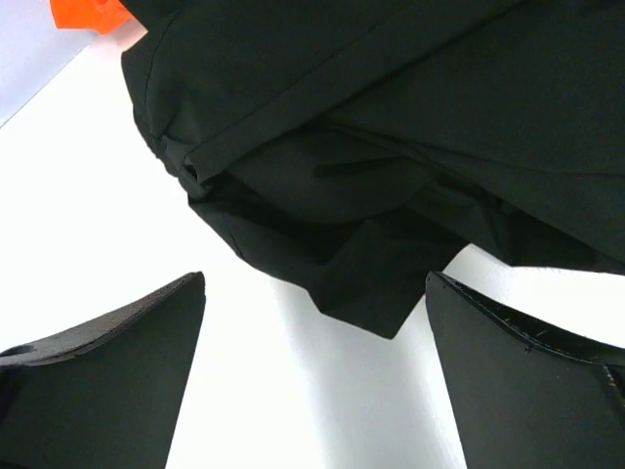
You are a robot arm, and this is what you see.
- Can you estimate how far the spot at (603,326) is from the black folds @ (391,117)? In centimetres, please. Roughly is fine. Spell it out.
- twenty centimetres
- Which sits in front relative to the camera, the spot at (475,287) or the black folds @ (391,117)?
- the black folds @ (391,117)
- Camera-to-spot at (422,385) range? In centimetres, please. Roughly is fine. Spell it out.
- thirty centimetres
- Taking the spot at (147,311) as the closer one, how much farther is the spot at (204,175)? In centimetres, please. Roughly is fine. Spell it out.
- seventeen centimetres
